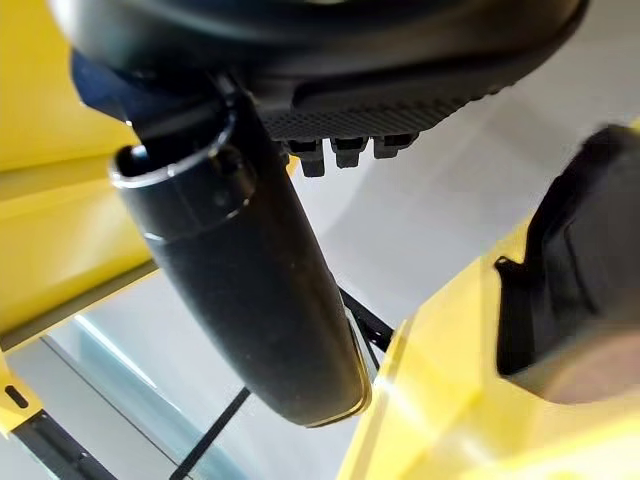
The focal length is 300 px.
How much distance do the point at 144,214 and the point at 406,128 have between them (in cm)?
5.7

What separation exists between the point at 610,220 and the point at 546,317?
58 mm

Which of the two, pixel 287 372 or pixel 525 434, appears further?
pixel 525 434

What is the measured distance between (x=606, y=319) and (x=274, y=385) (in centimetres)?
14.0

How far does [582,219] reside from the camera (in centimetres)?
11.7

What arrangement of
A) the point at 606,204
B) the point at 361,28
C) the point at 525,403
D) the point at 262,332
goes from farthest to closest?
the point at 525,403 → the point at 606,204 → the point at 262,332 → the point at 361,28

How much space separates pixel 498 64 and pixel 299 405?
86 millimetres

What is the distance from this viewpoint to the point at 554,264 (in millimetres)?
120

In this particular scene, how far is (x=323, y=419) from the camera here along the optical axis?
0.089m

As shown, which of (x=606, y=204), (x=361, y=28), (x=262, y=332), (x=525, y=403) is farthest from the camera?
(x=525, y=403)

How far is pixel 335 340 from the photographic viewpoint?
0.248ft

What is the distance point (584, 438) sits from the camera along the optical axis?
0.129 meters

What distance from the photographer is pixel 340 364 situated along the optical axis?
0.262 feet

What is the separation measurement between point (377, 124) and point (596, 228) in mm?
118

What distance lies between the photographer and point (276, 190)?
0.187 feet

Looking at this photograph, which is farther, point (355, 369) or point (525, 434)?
point (525, 434)

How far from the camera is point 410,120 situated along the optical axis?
0.065 metres

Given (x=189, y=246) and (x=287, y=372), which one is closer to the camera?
(x=189, y=246)

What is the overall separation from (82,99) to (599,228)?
0.198m

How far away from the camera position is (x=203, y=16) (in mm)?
41

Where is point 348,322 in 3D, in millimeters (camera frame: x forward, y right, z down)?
(88, 8, 21)

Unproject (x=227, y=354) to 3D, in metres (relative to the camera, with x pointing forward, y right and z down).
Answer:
(0.070, -0.021, 0.024)

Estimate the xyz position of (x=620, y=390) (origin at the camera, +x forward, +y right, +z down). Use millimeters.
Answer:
(128, 131, 61)
